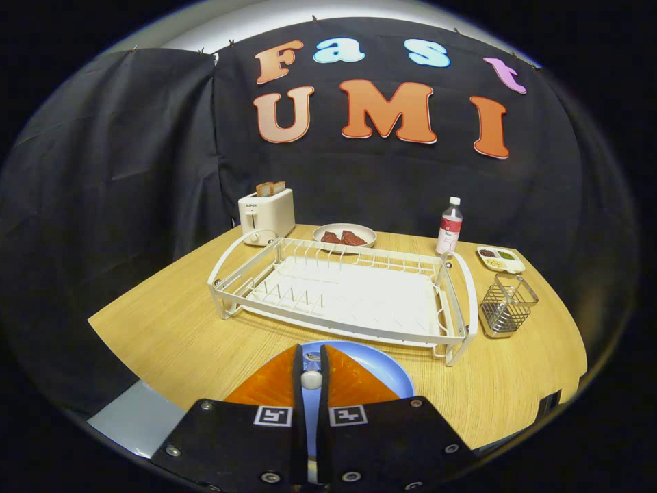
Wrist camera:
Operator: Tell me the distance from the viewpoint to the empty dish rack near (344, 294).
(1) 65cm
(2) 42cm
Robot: (2) 42cm
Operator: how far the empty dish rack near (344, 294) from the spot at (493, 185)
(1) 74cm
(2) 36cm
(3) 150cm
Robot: (1) 74cm
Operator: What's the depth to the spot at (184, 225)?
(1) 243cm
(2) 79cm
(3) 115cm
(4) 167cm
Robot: (2) 79cm
